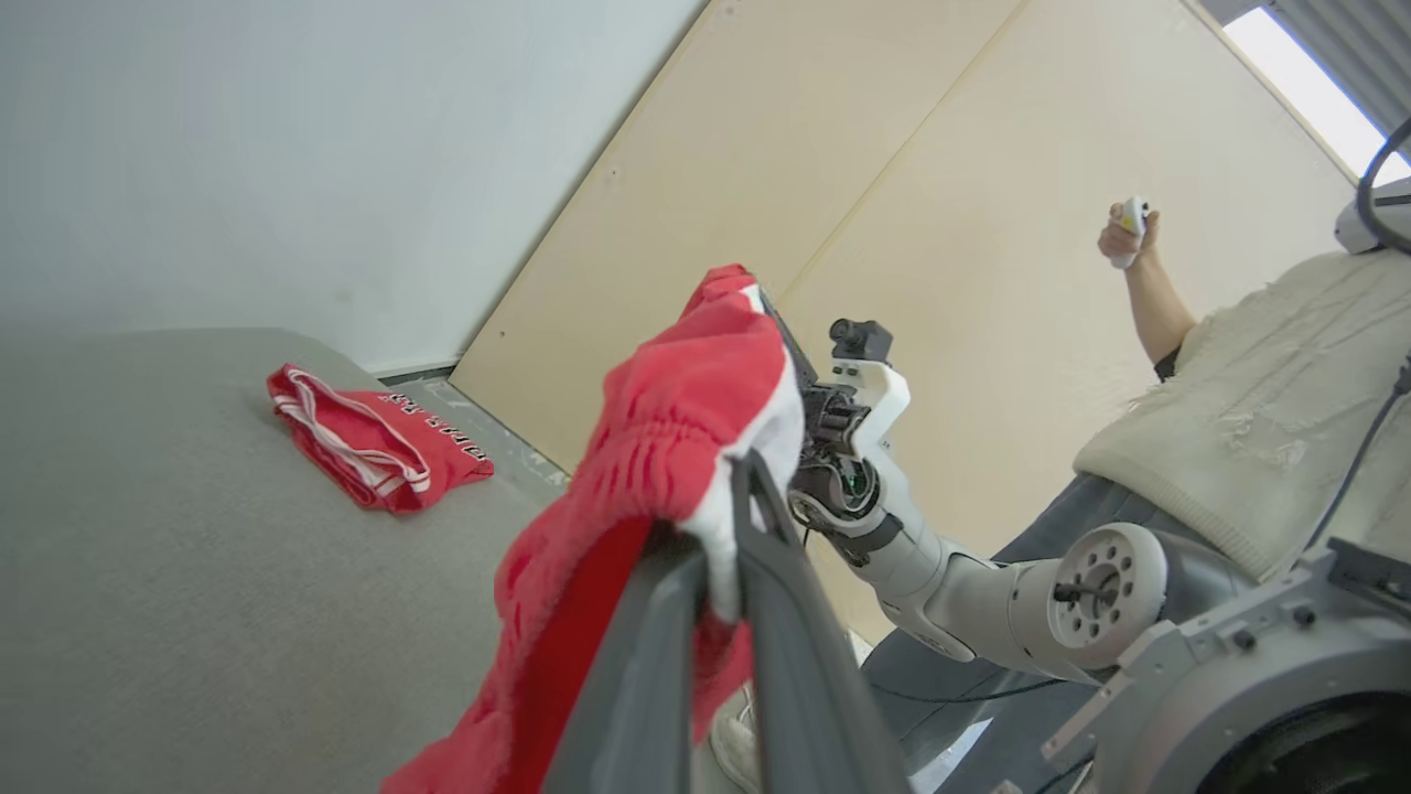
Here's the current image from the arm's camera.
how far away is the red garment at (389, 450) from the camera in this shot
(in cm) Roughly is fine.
Depth: 53 centimeters.
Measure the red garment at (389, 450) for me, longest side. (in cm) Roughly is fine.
About 20 centimeters, I think.
